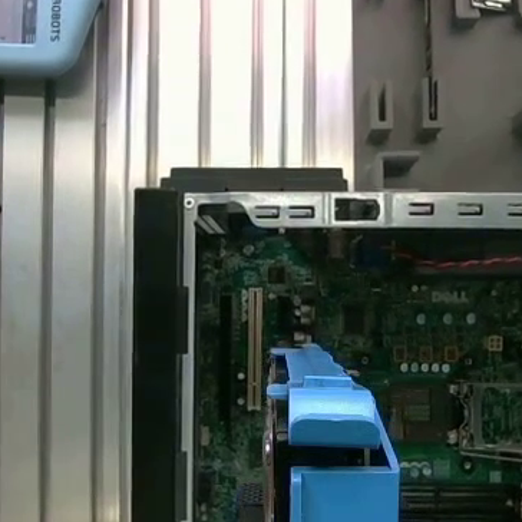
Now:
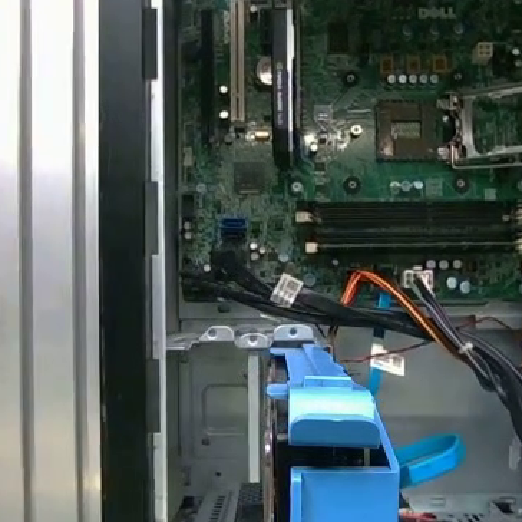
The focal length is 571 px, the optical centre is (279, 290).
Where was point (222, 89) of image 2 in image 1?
[240, 375]
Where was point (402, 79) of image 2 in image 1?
[414, 368]
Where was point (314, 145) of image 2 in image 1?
hidden
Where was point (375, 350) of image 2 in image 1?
out of view
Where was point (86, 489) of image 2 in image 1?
out of view
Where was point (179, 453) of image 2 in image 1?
out of view
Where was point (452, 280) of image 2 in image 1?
out of view
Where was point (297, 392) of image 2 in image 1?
on the gripper
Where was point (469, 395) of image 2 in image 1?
out of view
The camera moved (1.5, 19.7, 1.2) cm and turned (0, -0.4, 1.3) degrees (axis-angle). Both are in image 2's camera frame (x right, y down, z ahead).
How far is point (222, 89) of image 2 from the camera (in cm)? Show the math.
Same point in image 1: (240, 375)
Lens distortion: small
Corrected for the turn = (240, 375) rotated by (0, 0.4, -1.3) degrees = (246, 376)
Disparity in y = 376 - 89 = 287 px
Pixels from centre = 376 - 290 = 86 px
Depth = (focal length * move down - pixels from centre * move ahead) / disparity = (571 * 19.7 - 86 * 1.2) / 287 = (11248.7 - 103.2) / 287 = 11145.5 / 287 = 38.8 cm
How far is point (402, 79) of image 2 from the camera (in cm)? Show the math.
Same point in image 1: (414, 368)
Lens distortion: small
Corrected for the turn = (414, 368) rotated by (0, 0.4, -1.3) degrees = (420, 365)
Disparity in y = 365 - 79 = 286 px
Pixels from centre = 365 - 290 = 75 px
Depth = (focal length * move down - pixels from centre * move ahead) / disparity = (571 * 19.7 - 75 * 1.2) / 286 = (11248.7 - 90) / 286 = 11158.7 / 286 = 39.0 cm
